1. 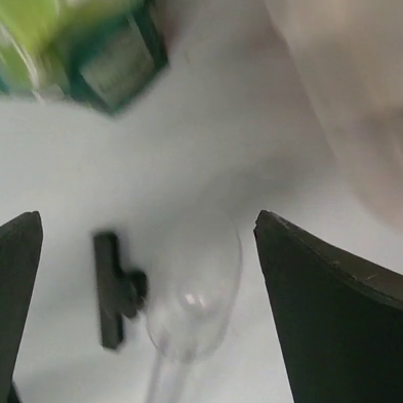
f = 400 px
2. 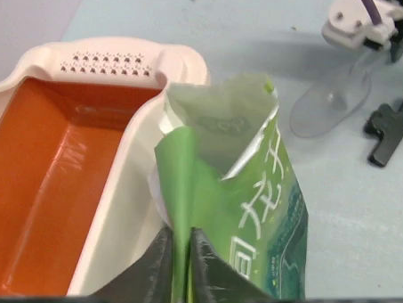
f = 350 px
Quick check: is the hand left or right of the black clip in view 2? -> left
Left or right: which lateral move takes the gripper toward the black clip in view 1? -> left
